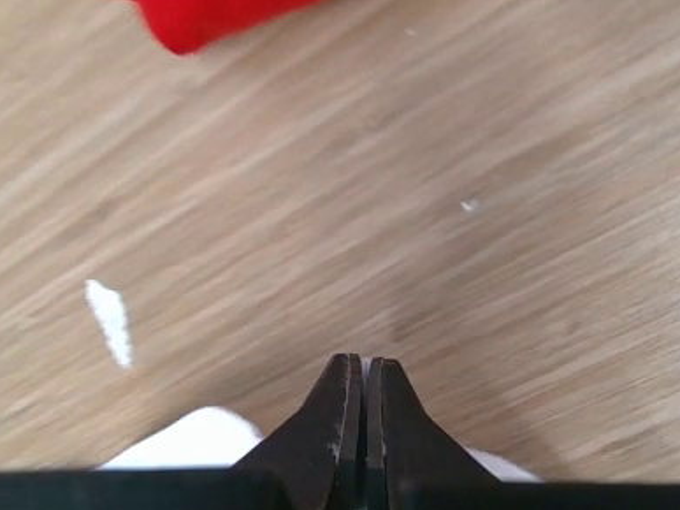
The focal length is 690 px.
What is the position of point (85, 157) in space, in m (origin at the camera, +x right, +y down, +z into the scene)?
(-0.077, -0.029, 0.216)

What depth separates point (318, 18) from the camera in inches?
7.34

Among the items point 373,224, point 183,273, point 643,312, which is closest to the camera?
point 643,312

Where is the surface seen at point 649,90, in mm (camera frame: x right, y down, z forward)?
(72, -38, 158)

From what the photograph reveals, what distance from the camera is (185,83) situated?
0.20m

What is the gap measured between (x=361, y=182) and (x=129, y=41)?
83mm

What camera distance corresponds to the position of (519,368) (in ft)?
0.56

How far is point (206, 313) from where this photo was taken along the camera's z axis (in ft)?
0.67

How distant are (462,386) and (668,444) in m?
0.05

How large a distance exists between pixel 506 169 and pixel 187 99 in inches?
3.69

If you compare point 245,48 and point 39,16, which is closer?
point 245,48

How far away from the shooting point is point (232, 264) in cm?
19.9

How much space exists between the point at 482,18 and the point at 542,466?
0.11 meters

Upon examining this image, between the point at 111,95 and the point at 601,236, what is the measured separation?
146 millimetres

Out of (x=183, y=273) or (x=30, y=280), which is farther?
(x=30, y=280)

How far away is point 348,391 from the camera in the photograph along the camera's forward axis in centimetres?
11.7

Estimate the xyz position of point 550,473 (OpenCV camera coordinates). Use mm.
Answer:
(54, 56, 170)

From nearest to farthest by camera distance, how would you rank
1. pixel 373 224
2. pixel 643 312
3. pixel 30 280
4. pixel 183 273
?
pixel 643 312, pixel 373 224, pixel 183 273, pixel 30 280

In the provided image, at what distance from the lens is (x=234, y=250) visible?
0.653ft

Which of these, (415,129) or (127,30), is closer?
(415,129)

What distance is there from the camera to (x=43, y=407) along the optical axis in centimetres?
22.7

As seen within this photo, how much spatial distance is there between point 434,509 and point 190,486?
1.2 centimetres

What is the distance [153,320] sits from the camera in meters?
0.21
